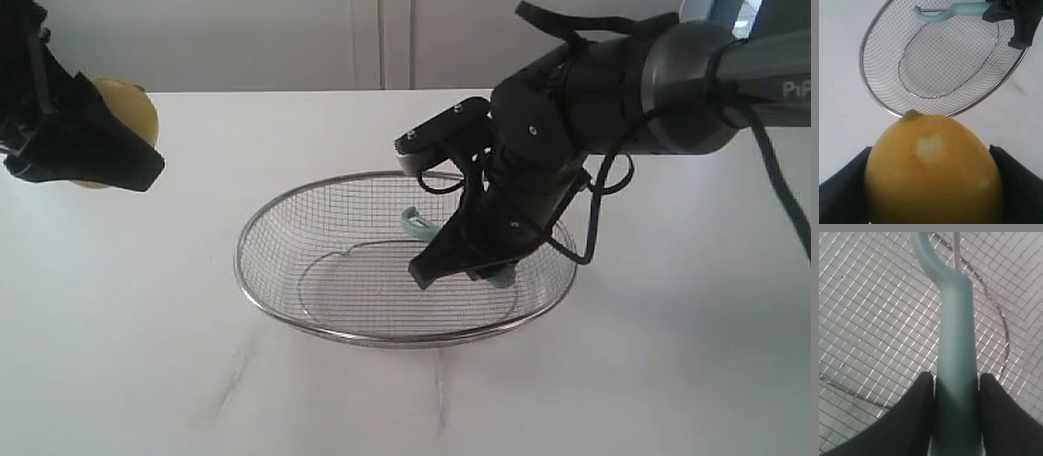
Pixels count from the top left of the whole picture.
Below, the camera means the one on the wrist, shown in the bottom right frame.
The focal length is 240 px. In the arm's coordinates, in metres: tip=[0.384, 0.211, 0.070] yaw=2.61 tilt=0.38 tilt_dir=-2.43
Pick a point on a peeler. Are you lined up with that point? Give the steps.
Peeler: pixel (954, 317)
Spot straight below the gripper: (955, 391)
Error right in the image ≈ -0.002 m
Error up in the image ≈ 0.036 m
Image right, in the arm's axes = (cos(yaw), sin(yaw)) = (cos(2.61), sin(2.61)) = (-0.862, 0.507)
Image up, in the arm's axes = (-sin(yaw), cos(yaw)) = (-0.507, -0.862)
Move = error right × image right + error up × image up = -0.002 × (-0.862, 0.507) + 0.036 × (-0.507, -0.862) = (-0.017, -0.032) m
Target = tip + move = (0.384, 0.211) + (-0.017, -0.032) = (0.367, 0.179) m
Length of the move = √((-0.017)² + (-0.032)²) = 0.036 m
Lined up (within 0.02 m)? 0.036 ≥ 0.02, so no
